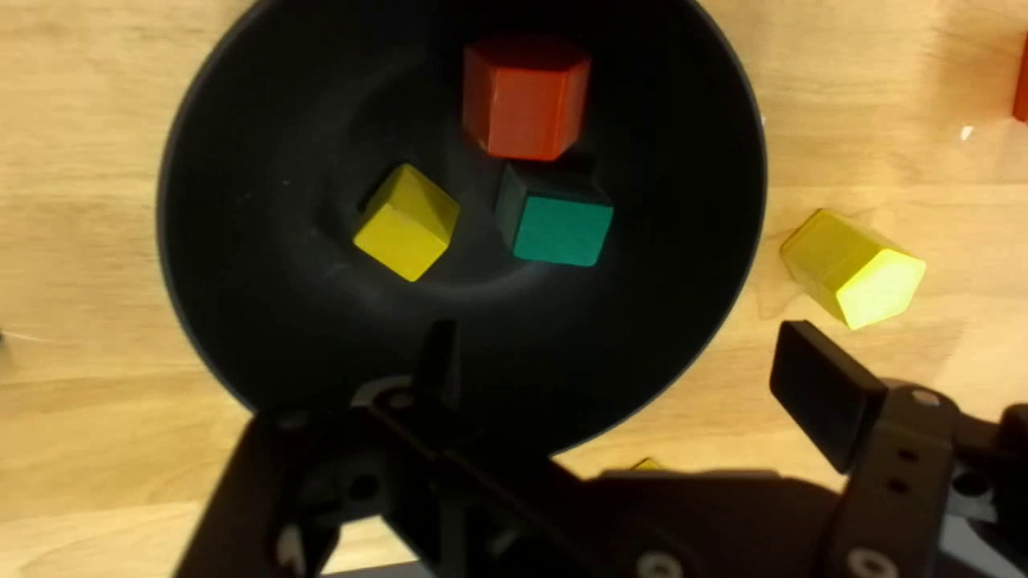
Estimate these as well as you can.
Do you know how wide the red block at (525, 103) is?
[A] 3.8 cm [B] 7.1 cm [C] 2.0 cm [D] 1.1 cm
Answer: A
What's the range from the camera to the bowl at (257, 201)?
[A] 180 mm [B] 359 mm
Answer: A
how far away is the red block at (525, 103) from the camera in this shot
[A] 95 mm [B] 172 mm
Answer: B
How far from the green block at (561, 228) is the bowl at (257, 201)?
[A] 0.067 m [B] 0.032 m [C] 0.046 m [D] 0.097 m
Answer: D
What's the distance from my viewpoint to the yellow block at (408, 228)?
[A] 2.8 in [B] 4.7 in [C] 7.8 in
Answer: C
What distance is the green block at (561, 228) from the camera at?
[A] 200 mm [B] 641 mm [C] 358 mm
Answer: A
